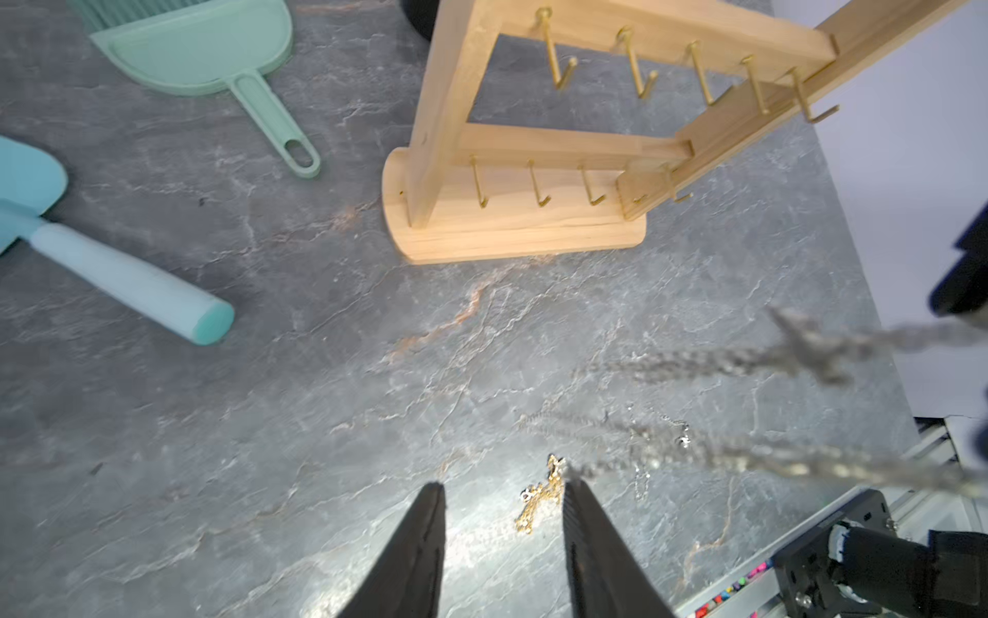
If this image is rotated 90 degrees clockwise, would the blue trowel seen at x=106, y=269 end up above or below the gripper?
above
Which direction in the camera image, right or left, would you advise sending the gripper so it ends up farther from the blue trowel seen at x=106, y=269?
right
